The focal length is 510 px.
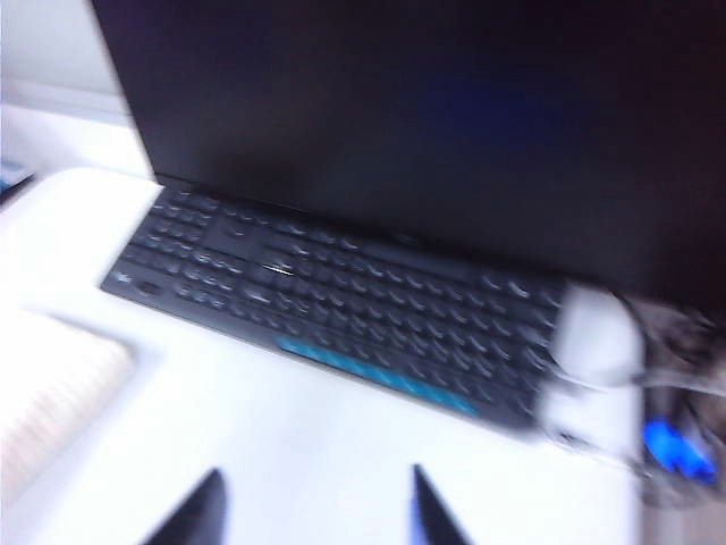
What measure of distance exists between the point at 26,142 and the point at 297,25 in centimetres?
58.5

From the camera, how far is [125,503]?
0.389 meters

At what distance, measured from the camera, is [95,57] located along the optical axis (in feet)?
1.886

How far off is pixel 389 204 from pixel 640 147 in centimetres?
19.4

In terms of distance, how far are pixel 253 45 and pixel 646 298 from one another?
349 mm

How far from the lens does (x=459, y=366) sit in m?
0.433

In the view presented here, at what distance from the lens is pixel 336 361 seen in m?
0.453

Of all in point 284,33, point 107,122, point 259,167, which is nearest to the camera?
point 284,33

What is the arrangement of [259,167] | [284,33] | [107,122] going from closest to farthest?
[284,33] < [259,167] < [107,122]

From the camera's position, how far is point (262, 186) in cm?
49.3

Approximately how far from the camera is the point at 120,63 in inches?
17.04

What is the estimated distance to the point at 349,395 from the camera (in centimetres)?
44.4

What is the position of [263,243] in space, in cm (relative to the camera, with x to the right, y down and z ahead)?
(-10.8, -2.8, 52.8)

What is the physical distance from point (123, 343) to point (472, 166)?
0.364 meters

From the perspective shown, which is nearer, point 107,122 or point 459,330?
point 459,330

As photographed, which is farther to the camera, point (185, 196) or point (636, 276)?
point (185, 196)

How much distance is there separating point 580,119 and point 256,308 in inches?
12.67

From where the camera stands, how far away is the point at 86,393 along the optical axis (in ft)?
1.370

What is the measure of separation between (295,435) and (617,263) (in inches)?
11.24

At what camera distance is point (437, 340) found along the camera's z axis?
1.467 feet

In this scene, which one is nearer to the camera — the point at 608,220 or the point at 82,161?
the point at 608,220

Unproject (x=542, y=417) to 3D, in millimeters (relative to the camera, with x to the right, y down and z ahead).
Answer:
(140, 118, 418)

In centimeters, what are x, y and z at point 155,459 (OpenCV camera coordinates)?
(-17.0, 15.0, 41.3)
